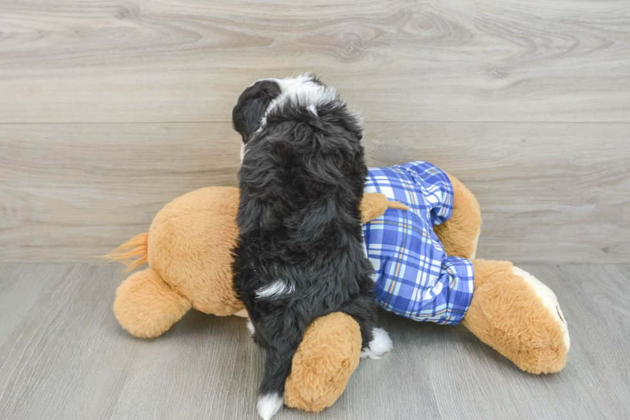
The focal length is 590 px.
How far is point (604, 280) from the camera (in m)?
0.701
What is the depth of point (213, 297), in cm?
57.7
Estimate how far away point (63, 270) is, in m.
0.726
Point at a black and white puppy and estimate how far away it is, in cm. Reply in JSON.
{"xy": [299, 221], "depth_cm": 49.3}
